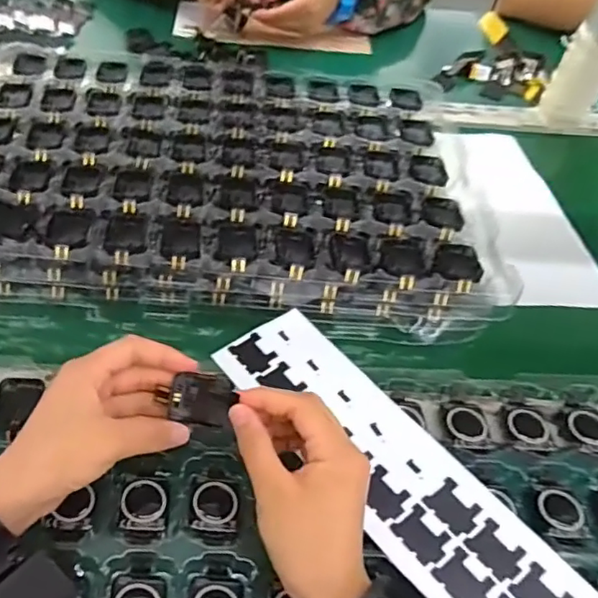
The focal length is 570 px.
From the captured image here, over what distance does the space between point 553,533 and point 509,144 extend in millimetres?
496

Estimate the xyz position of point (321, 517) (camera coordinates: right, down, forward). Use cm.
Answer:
(1.0, 11.3, 29.3)

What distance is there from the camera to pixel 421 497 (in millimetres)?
380

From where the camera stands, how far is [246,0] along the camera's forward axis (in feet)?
2.681

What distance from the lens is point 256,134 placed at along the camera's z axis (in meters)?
0.582

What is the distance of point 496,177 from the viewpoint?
69.6cm

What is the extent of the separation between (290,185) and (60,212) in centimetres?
21.0

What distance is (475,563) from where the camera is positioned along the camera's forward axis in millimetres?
359

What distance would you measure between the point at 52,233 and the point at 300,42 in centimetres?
55.5

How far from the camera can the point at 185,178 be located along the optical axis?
52.0 cm

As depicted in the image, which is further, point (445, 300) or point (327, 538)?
point (445, 300)

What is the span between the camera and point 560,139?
0.811m

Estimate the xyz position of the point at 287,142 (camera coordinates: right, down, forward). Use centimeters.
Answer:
(-1.5, -15.3, 58.2)

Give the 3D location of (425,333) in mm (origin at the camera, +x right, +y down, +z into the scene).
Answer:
(103, 31, 511)

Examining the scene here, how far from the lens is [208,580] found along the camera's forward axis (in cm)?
32.6

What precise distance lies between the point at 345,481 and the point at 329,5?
0.720 metres

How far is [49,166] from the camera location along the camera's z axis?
1.627 ft

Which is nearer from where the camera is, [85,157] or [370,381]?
[370,381]

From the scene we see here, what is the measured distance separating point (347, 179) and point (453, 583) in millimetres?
355

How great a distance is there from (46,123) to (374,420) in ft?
1.371

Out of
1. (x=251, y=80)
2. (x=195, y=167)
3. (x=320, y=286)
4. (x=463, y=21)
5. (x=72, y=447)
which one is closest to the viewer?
(x=72, y=447)

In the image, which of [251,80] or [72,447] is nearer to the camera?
[72,447]

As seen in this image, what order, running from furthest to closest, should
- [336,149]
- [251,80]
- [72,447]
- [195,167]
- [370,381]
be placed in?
[251,80]
[336,149]
[195,167]
[370,381]
[72,447]
